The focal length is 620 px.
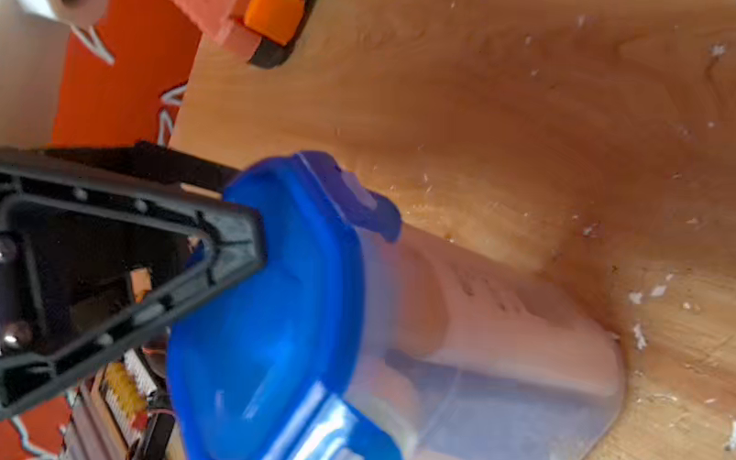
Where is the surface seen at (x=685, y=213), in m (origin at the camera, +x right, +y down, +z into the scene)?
(0.110, -0.005, 0.226)

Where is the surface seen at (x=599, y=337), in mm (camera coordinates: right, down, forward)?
(81, 36, 225)

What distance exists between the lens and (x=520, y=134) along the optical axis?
0.288m

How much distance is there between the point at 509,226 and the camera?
11.08 inches

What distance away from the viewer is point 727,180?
0.717 feet

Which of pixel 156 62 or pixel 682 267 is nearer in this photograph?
pixel 682 267

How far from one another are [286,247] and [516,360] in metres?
0.079

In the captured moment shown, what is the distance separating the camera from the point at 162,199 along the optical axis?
0.152 m

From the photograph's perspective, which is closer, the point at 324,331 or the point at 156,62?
the point at 324,331

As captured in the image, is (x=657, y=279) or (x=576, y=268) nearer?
(x=657, y=279)

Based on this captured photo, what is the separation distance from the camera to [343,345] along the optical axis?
0.134m

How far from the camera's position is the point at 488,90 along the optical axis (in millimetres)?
309

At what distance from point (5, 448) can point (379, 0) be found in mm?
598

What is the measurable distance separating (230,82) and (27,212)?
406 mm

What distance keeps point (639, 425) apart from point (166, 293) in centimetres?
16.7

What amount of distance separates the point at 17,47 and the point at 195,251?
7.3cm

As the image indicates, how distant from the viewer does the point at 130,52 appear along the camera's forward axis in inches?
24.92

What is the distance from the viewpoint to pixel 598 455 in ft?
0.755

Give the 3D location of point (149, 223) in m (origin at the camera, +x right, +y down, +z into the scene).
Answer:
(-0.056, -0.002, 0.153)

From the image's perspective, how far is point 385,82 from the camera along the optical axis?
37.1cm

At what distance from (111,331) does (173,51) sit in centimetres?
56.0

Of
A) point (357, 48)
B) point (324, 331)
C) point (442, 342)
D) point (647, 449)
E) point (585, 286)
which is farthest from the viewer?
point (357, 48)

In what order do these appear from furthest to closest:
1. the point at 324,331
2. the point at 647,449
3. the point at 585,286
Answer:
the point at 585,286 → the point at 647,449 → the point at 324,331
